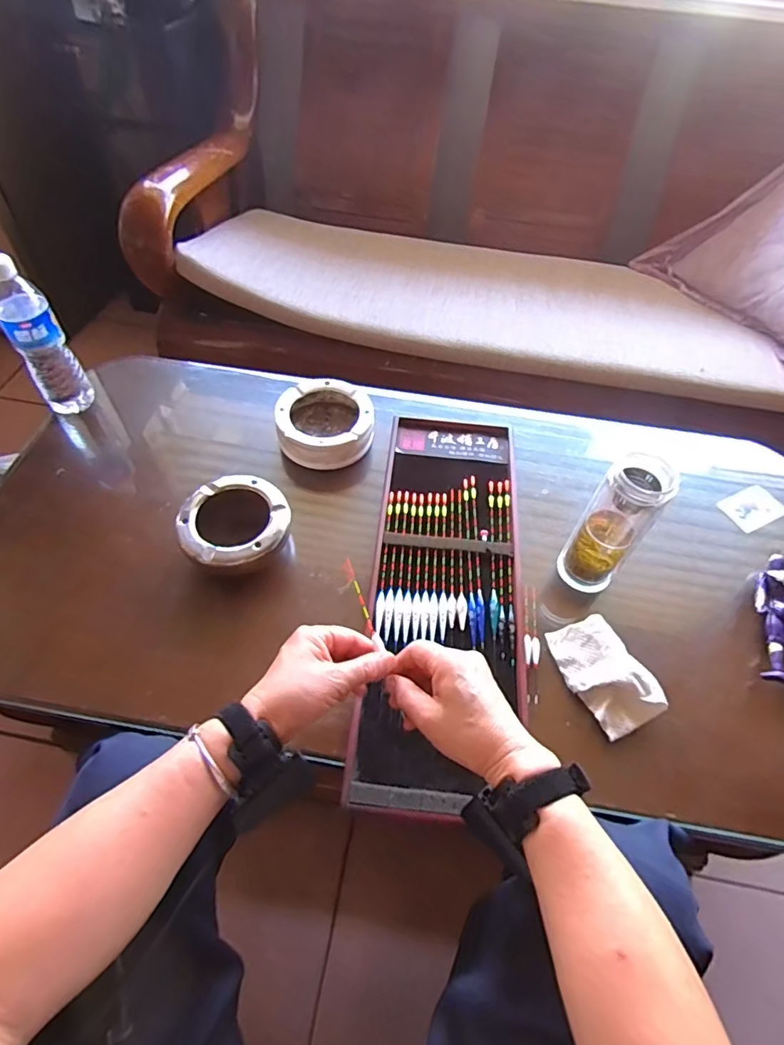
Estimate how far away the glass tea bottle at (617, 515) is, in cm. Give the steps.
Opposite edges: (660, 458), (565, 584)
Physical size ~ 18.3 cm
Apparent size = sqrt((660 - 565)**2 + (584 - 458)**2) = 158 px
Focal length ~ 520 px
Distance from the camera = focal length * physical size / apparent size = 520 * 18.3 / 158 = 60.2 cm
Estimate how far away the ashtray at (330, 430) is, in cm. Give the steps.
Opposite edges: (274, 422), (375, 422)
Physical size ~ 15.0 cm
Apparent size = 375 - 274 = 101 px
Distance from the camera = focal length * physical size / apparent size = 520 * 15.0 / 101 = 77.2 cm
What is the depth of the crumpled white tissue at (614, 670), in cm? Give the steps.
Opposite edges: (565, 626), (643, 726)
Physical size ~ 14.2 cm
Apparent size = sqrt((643 - 565)**2 + (726 - 626)**2) = 127 px
Distance from the camera = focal length * physical size / apparent size = 520 * 14.2 / 127 = 58.1 cm
